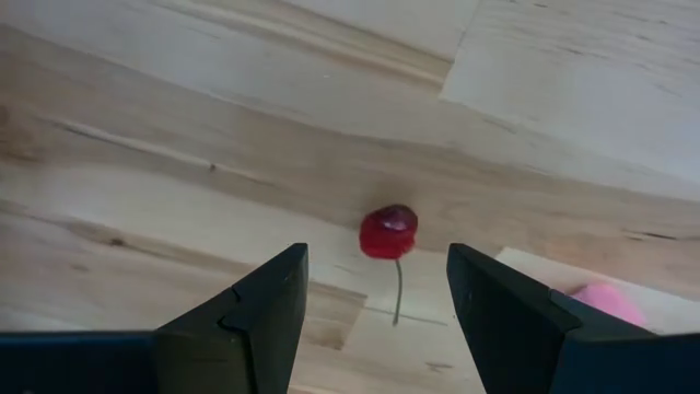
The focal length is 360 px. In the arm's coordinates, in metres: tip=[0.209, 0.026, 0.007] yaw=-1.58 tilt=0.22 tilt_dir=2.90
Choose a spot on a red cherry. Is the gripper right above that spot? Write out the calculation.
Red cherry: at (389, 231)
Spot straight below the gripper: (385, 240)
Gap right in the image ≈ 0.002 m
Gap up in the image ≈ 0.003 m
Image right, in the arm's axes = (cos(yaw), sin(yaw)) = (cos(-1.58), sin(-1.58)) = (-0.009, -1.000)
Image up, in the arm's axes = (-sin(yaw), cos(yaw)) = (1.000, -0.009)
Move = gap right × image right + gap up × image up = 0.002 × (-0.009, -1.000) + 0.003 × (1.000, -0.009) = (0.003, -0.002) m
Goal = tip + move = (0.209, 0.026) + (0.003, -0.002) = (0.212, 0.024) m
Distance to move = √(0.003² + (-0.002)²) = 0.004 m
Lined up (within 0.02 m)? 0.004 < 0.02, so yes
